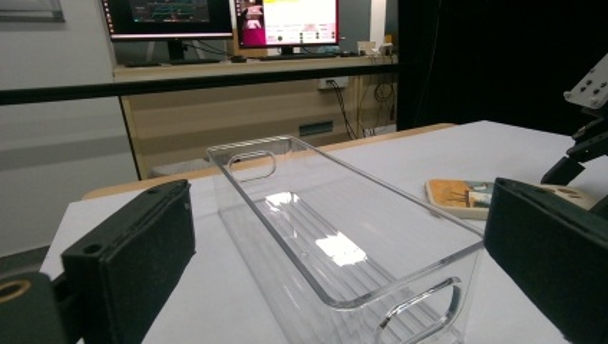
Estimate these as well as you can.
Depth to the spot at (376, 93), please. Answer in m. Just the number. 1.84
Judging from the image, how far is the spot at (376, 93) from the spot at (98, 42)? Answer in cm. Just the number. 138
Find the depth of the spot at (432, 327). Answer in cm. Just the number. 16
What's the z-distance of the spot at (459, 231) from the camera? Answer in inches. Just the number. 7
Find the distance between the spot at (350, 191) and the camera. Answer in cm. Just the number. 27
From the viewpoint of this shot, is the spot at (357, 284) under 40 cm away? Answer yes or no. yes
